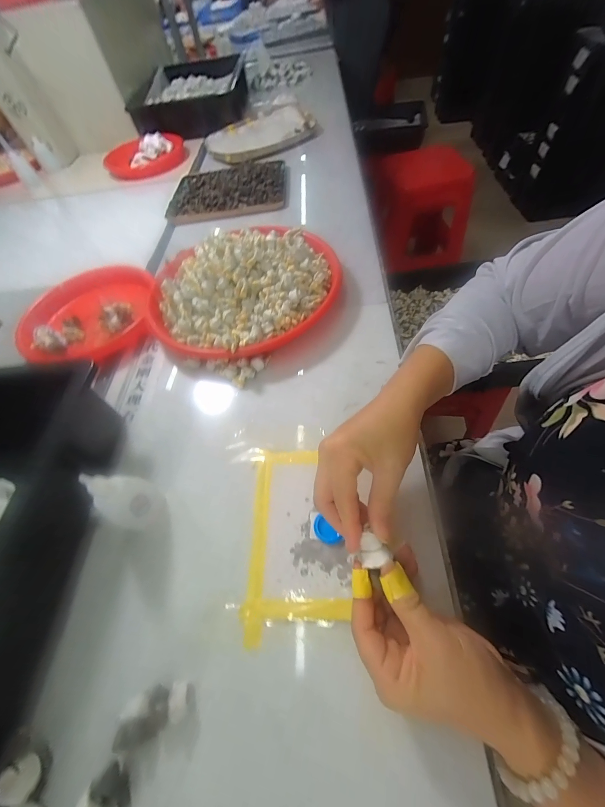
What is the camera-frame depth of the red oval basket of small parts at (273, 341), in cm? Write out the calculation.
Opposite edges: (149, 327), (342, 265)
Physical span parallel to the image plane ≈ 30.1 cm
Span in the image = √((342 − 149)² + (327 − 265)²) = 203 px
Focal length ≈ 310 px
Depth = focal length × physical span / span in the image = 310 × 30.1 / 203 = 46.0 cm
